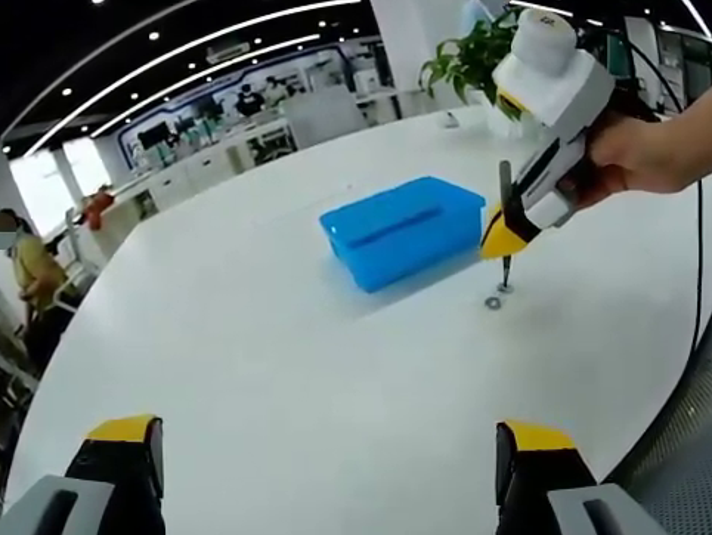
Question: In the actual world, point (279, 234) is how far from point (234, 22), in cm? Number only.
Answer: 480.3

Question: In the actual world, the blue plastic container seen at (404, 228) is how far from the thin metal tweezers seen at (507, 269), in cm? Number only.
Answer: 16.7

Question: In the actual world, point (176, 105) is how far from point (211, 163), in cm? Number only.
Answer: 343.9

Question: In the actual world, point (517, 430) is how far from point (309, 284), in cm? Number only.
Answer: 30.2

Question: Of point (309, 284) and the thin metal tweezers seen at (507, 269), which sits deeper in the scene?
Answer: point (309, 284)

Question: Is point (234, 22) set back farther from the camera than the blue plastic container seen at (404, 228)?
Answer: Yes

Question: I need to know which of point (517, 430) and point (279, 234) is farther from the camera.
Answer: point (279, 234)

